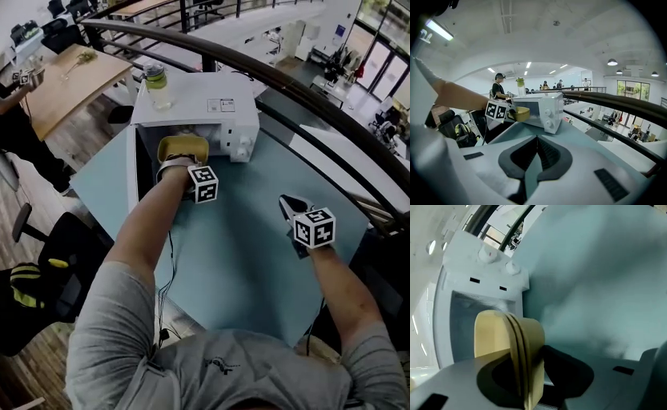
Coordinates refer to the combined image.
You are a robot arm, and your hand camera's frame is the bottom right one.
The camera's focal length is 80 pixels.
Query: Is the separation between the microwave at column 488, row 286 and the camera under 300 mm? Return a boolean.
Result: true
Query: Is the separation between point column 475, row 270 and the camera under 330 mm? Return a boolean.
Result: true
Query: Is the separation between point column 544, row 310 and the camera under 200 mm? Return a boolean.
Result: false
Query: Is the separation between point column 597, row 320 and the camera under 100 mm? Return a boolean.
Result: false
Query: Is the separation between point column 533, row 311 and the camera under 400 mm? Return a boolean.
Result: true
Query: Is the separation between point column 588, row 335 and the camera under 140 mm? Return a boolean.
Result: false
